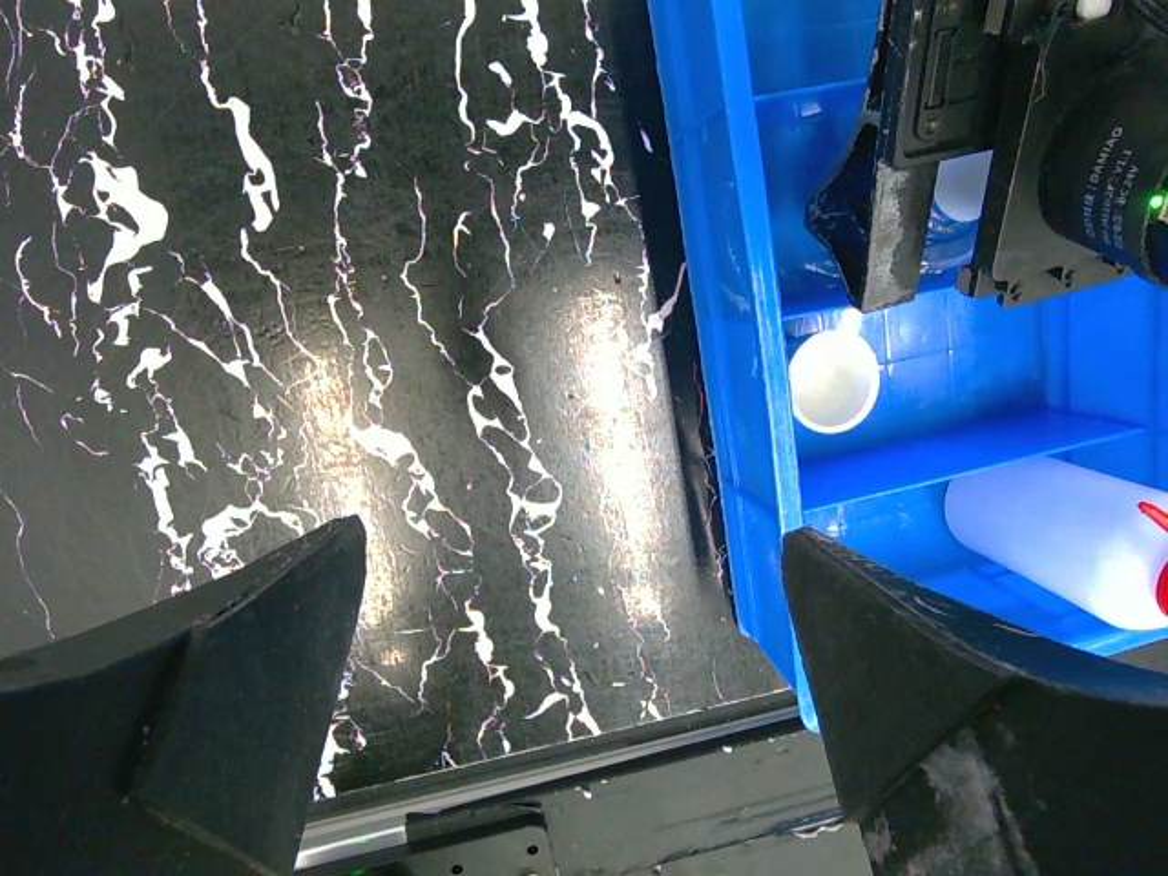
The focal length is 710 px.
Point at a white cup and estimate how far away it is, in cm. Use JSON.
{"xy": [833, 369], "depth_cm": 30.9}
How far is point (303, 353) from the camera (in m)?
0.314
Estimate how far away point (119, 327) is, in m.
0.299
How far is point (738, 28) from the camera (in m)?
0.234
